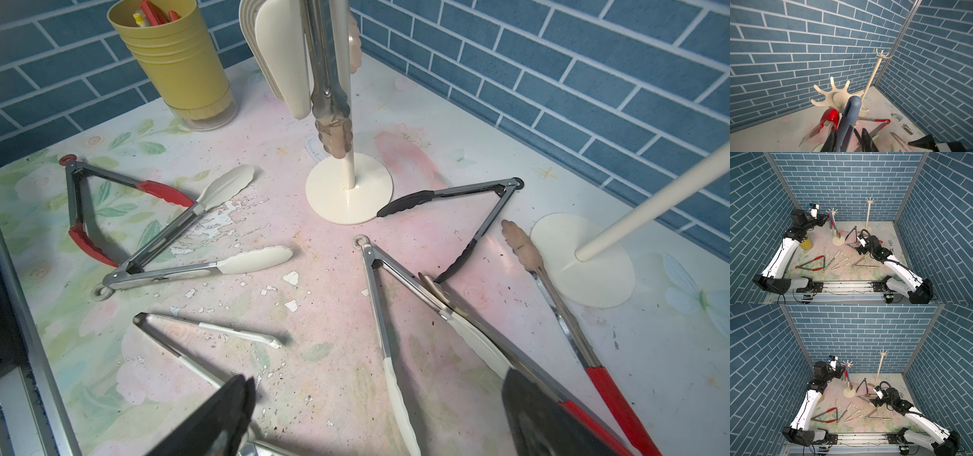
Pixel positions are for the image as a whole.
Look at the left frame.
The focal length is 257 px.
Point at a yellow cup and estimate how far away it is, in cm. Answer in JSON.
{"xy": [174, 51], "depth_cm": 37.1}
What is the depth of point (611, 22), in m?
0.349
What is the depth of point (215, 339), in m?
0.305
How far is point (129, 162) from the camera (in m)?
0.436
